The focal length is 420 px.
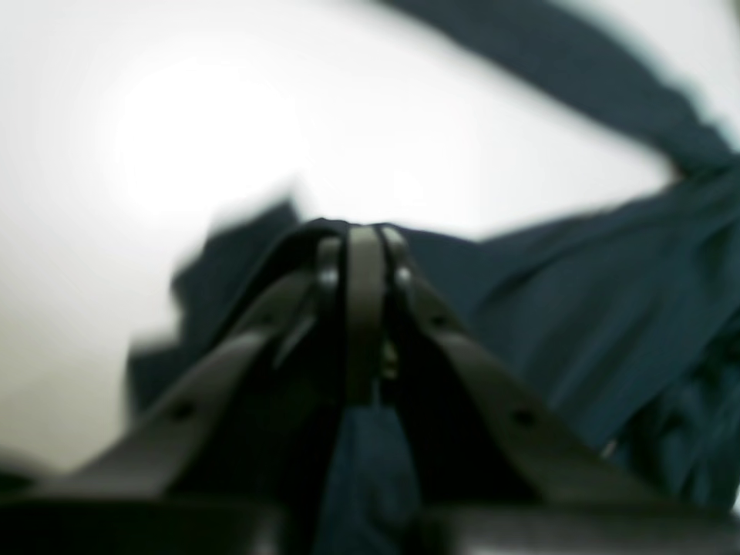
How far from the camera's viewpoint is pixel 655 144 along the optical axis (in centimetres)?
36.0

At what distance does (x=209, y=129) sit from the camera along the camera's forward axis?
17.5 centimetres

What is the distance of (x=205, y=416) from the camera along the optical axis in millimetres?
60

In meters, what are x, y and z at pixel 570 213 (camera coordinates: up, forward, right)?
(0.042, 0.281, 0.131)

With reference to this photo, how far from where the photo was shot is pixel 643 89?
1.189ft

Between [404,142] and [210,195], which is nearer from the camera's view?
[210,195]

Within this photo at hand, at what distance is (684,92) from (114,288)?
0.492 metres

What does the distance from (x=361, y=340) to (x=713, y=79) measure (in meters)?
0.551

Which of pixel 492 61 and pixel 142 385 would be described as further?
pixel 492 61

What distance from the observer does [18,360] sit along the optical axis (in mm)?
132

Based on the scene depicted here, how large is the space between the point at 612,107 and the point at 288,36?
0.266 metres

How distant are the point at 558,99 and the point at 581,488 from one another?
312 millimetres

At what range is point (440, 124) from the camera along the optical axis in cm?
24.1

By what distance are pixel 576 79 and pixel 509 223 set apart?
0.489ft

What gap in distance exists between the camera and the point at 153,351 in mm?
152

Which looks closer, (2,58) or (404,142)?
(2,58)

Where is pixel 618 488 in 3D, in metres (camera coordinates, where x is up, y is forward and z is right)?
(-0.025, 0.051, 0.030)

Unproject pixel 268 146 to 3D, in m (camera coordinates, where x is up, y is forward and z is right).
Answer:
(0.059, 0.187, -0.046)

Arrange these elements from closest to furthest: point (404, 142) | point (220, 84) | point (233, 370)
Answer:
point (233, 370)
point (220, 84)
point (404, 142)

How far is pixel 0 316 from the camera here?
0.432 ft

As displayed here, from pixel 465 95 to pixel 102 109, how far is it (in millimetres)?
193

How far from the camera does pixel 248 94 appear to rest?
18.6 cm

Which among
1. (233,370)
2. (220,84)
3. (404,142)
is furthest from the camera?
(404,142)
